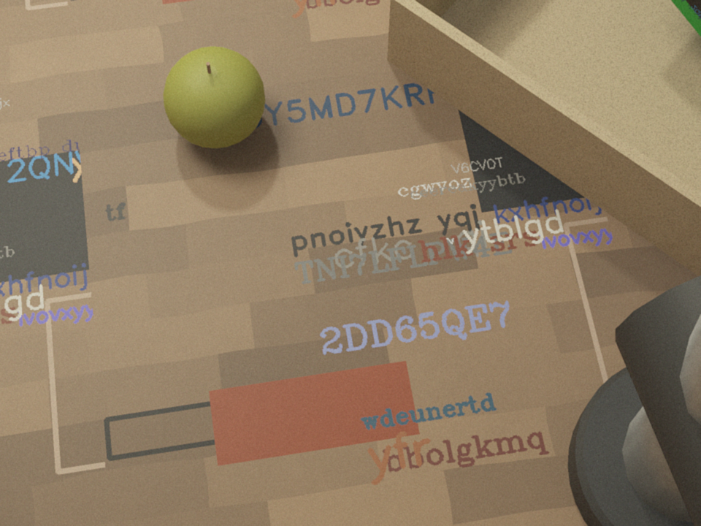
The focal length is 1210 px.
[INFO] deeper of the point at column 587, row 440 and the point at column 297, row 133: point at column 297, row 133
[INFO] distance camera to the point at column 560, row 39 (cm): 86.9
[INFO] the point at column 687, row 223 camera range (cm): 75.9
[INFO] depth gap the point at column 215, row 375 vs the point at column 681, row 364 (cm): 19.3
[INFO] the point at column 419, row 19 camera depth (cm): 79.3
